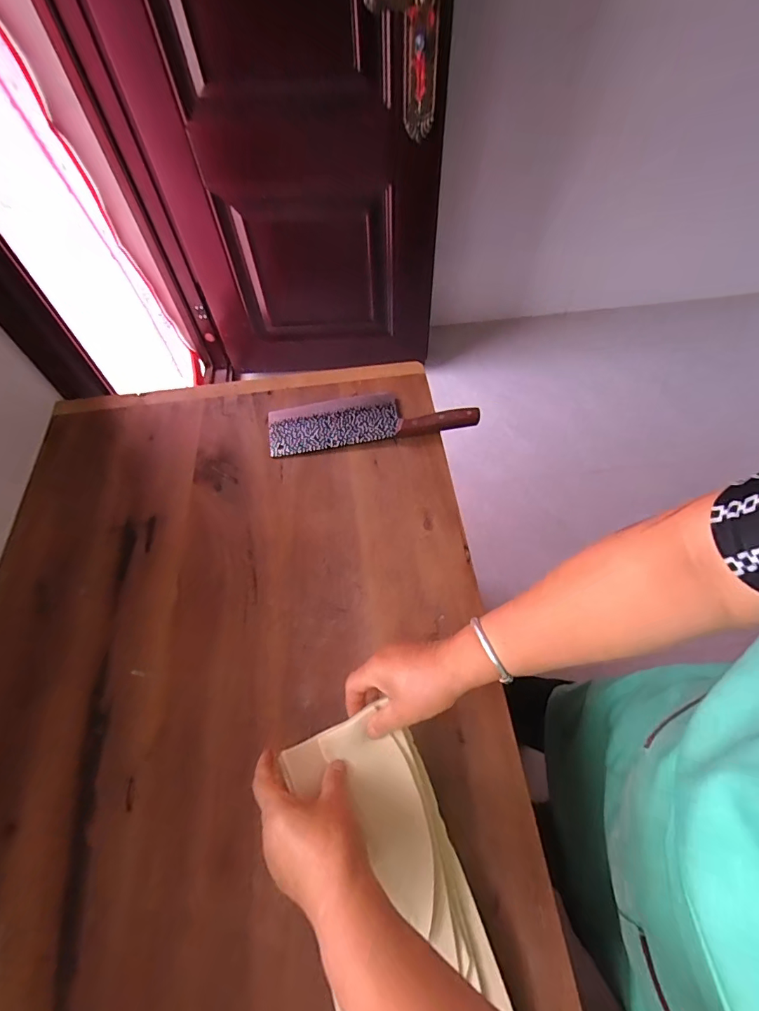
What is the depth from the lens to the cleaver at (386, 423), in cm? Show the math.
Opposite edges: (268, 443), (477, 408)
True size across the view ~ 31.4 cm
Size in pixels = sqrt((477 - 268)**2 + (443 - 408)**2) = 212 px
Focal length ~ 440 px
Distance = focal length * true size / size in pixels = 440 * 31.4 / 212 = 65.2 cm
